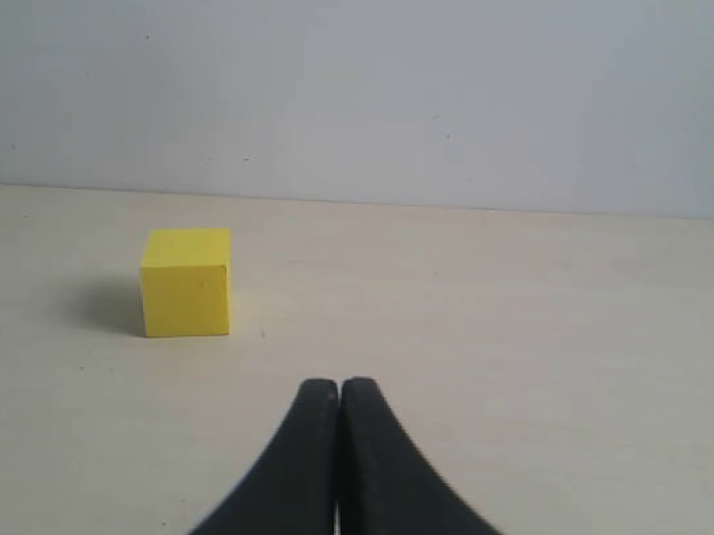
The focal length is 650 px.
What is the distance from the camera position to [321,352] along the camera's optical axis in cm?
44.3

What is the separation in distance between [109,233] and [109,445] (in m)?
0.274

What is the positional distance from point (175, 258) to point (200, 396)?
9.7cm

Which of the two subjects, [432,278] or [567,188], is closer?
[432,278]

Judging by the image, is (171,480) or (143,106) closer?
(171,480)

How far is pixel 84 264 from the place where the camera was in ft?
1.760

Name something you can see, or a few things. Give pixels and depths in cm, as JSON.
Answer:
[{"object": "yellow cube", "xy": [186, 282], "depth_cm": 43.6}]

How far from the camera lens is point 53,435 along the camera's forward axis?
36.5cm

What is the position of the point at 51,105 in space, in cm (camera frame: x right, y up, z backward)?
(-30.3, 16.1, -63.7)

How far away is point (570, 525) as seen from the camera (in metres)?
0.330

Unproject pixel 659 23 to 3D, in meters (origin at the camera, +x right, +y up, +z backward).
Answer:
(0.273, 0.222, -0.598)

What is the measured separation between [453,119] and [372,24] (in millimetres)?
120

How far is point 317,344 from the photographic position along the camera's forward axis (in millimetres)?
450

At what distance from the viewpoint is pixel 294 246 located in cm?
58.0

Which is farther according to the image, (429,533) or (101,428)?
(101,428)

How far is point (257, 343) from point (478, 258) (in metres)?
0.226

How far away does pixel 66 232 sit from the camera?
585mm

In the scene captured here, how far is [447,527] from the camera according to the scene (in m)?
0.074
